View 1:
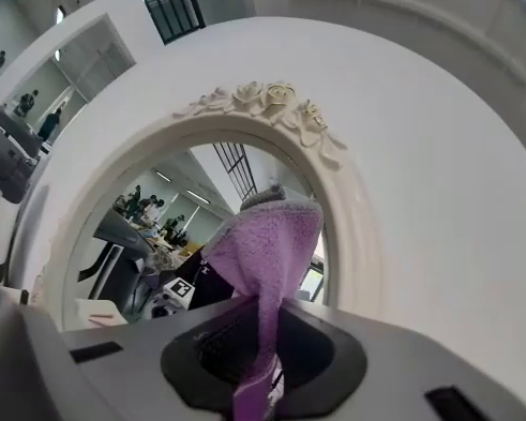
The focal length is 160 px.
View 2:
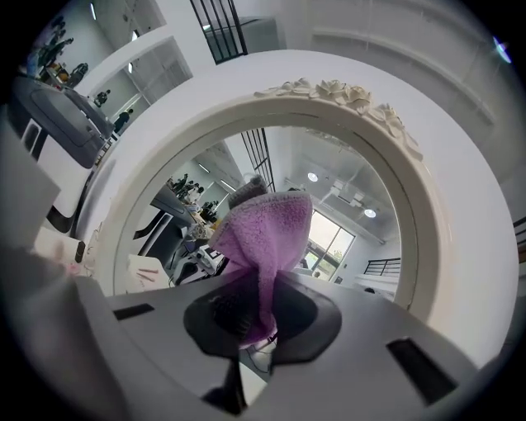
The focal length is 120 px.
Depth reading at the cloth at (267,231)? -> About 4 inches from the camera.
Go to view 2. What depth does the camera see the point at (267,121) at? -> The point at (267,121) sits about 9 inches away.
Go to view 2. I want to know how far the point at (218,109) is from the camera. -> It's about 8 inches away.
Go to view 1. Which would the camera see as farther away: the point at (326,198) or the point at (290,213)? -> The point at (326,198), it's more distant.
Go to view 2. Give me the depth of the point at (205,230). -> Its depth is about 91 inches.
